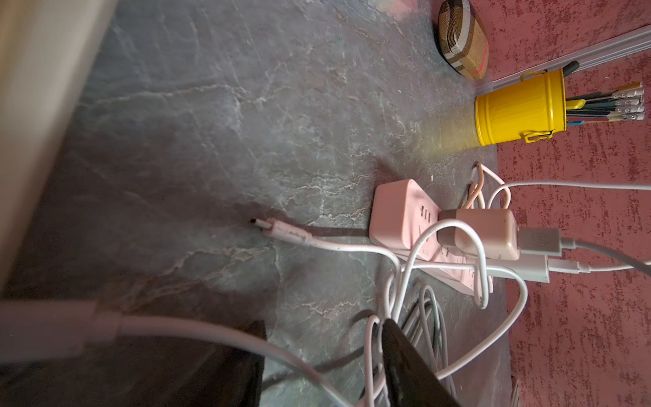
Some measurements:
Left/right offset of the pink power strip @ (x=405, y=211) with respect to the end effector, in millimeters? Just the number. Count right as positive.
52
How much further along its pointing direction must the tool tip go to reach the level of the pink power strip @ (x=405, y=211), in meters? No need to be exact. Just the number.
0.06
